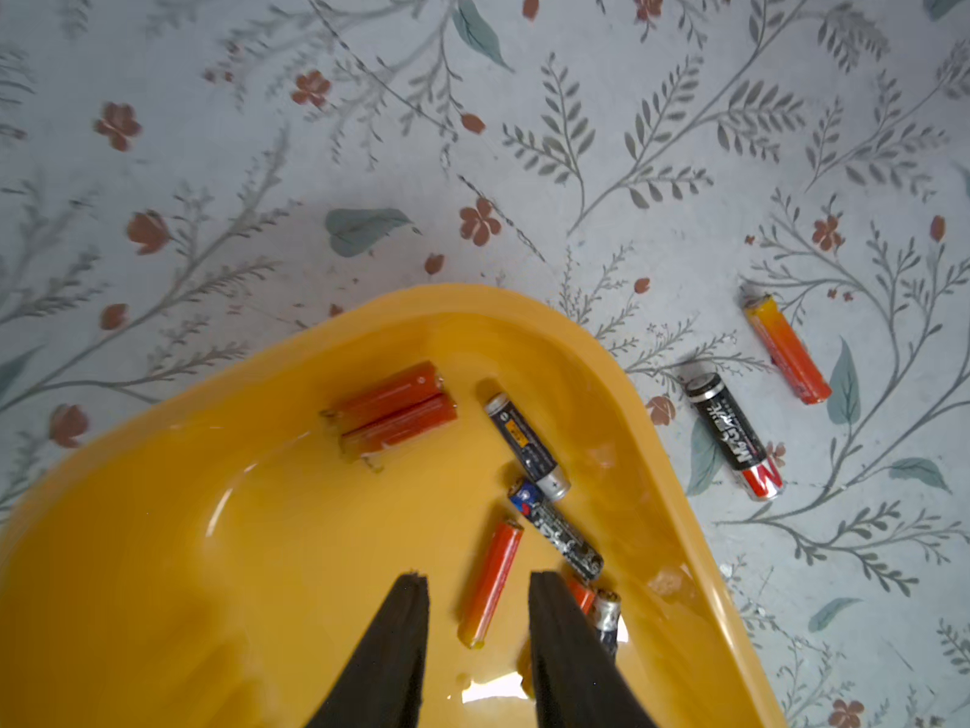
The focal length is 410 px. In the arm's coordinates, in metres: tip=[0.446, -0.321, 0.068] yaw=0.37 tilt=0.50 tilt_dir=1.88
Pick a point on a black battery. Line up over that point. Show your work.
Black battery: pixel (527, 497)
Going straight down, the gripper lands at: (485, 513)
Offset right in the image: about 0.015 m
Offset up in the image: about 0.006 m
Image right, in the arm's axes = (cos(yaw), sin(yaw)) = (cos(0.37), sin(0.37)) = (0.932, 0.362)
Image up, in the arm's axes = (-sin(yaw), cos(yaw)) = (-0.362, 0.932)
Move = offset right * image right + offset up * image up = 0.015 * (0.932, 0.362) + 0.006 * (-0.362, 0.932) = (0.012, 0.011) m
Goal = tip + move = (0.446, -0.321) + (0.012, 0.011) = (0.458, -0.310) m
Length of the move = sqrt(0.012^2 + 0.011^2) = 0.016 m
Lined up to begin with (within 0.02 m)? 0.016 < 0.02, so yes
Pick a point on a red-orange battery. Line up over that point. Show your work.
Red-orange battery: pixel (434, 413)
Going straight down, the gripper lands at: (485, 513)
Offset right in the image: about -0.019 m
Offset up in the image: about 0.035 m
Image right, in the arm's axes = (cos(yaw), sin(yaw)) = (cos(0.37), sin(0.37)) = (0.932, 0.362)
Image up, in the arm's axes = (-sin(yaw), cos(yaw)) = (-0.362, 0.932)
Move = offset right * image right + offset up * image up = -0.019 * (0.932, 0.362) + 0.035 * (-0.362, 0.932) = (-0.030, 0.026) m
Goal = tip + move = (0.446, -0.321) + (-0.030, 0.026) = (0.416, -0.295) m
Length of the move = sqrt((-0.030)^2 + 0.026^2) = 0.040 m
Lined up to begin with (within 0.02 m)? 0.040 >= 0.02, so no
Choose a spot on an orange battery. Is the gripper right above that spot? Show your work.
Orange battery: pixel (792, 359)
Going straight down, the gripper lands at: (485, 513)
Offset right in the image: about 0.116 m
Offset up in the image: about 0.054 m
Image right, in the arm's axes = (cos(yaw), sin(yaw)) = (cos(0.37), sin(0.37)) = (0.932, 0.362)
Image up, in the arm's axes = (-sin(yaw), cos(yaw)) = (-0.362, 0.932)
Move = offset right * image right + offset up * image up = 0.116 * (0.932, 0.362) + 0.054 * (-0.362, 0.932) = (0.089, 0.092) m
Goal = tip + move = (0.446, -0.321) + (0.089, 0.092) = (0.535, -0.229) m
Length of the move = sqrt(0.089^2 + 0.092^2) = 0.128 m
Lined up (within 0.02 m)? 0.128 >= 0.02, so no
